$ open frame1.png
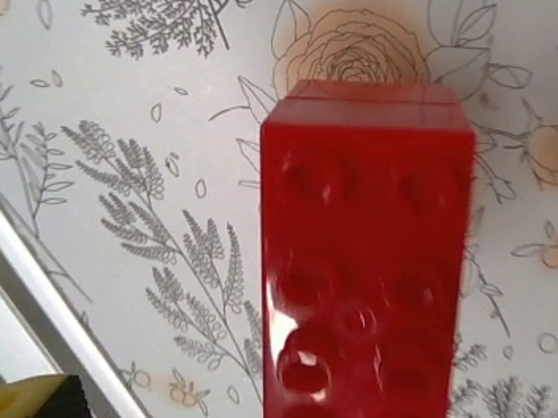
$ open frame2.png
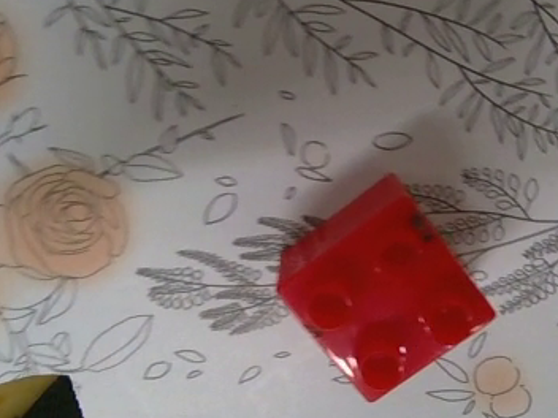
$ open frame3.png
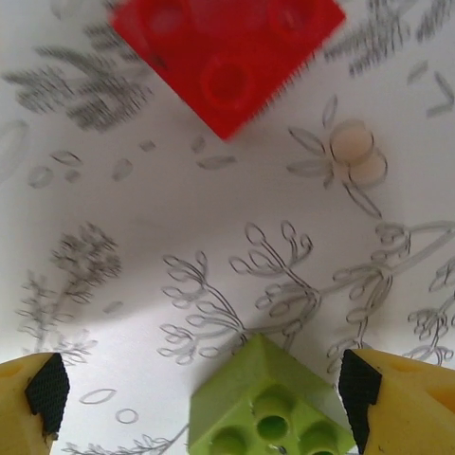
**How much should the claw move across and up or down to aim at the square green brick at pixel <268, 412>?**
Right by 0.6 in, down by 0.2 in.

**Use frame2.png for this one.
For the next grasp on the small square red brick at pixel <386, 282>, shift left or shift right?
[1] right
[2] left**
1

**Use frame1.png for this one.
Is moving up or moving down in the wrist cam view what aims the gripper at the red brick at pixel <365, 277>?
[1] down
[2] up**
2

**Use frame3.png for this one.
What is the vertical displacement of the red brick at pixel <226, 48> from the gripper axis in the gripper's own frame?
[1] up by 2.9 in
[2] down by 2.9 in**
1

